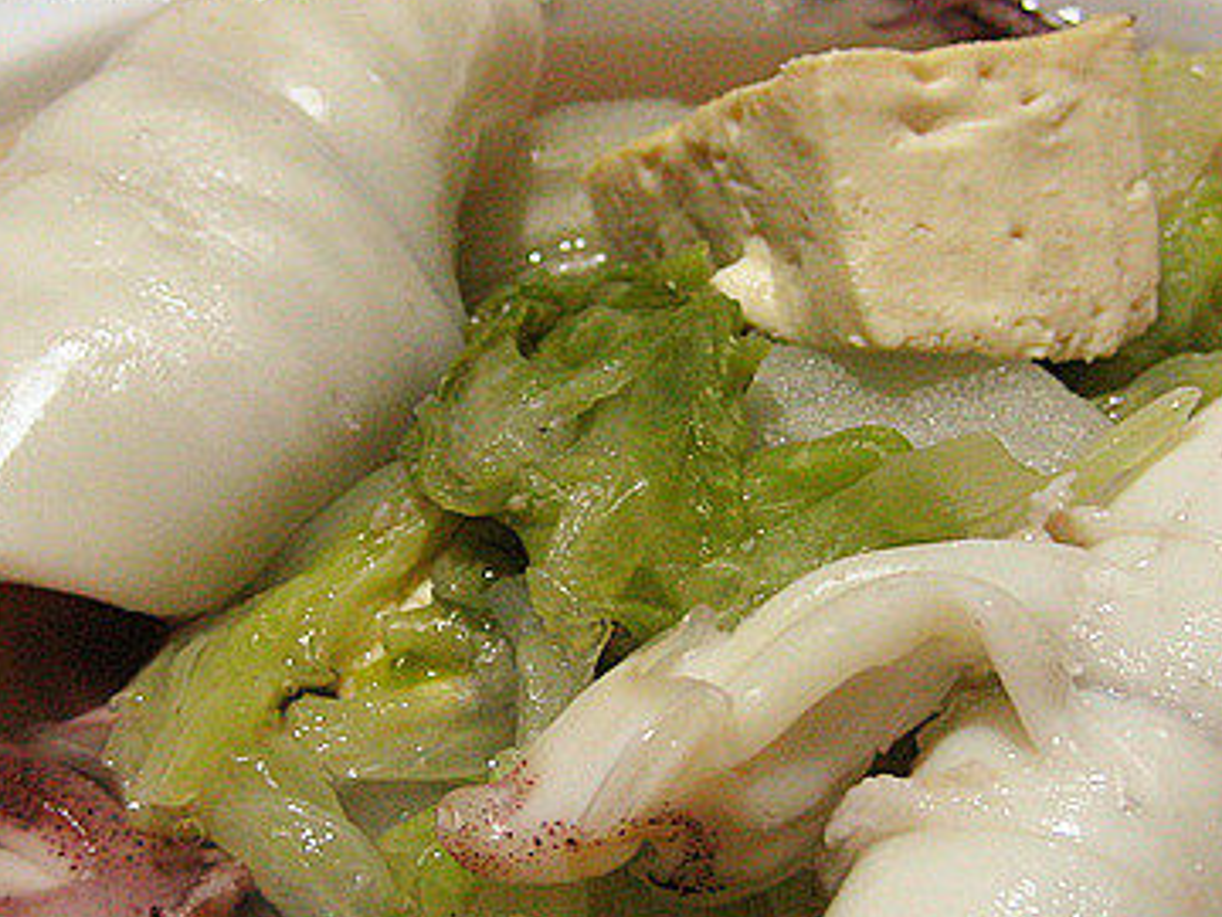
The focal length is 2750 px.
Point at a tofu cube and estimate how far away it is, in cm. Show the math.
Position in the image: (914, 198)
Opposite edges: (588, 191), (1152, 205)
Size in pixels = √((1152 - 588)² + (205 - 191)²) = 564 px
Physical size ≈ 4.3 cm
Depth = focal length × physical size / size in pixels = 2750 × 4.3 / 564 = 21.0 cm
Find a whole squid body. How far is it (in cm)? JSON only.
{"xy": [992, 877], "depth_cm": 17.5}
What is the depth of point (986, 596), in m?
0.178
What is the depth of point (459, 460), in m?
0.206
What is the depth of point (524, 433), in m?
0.204
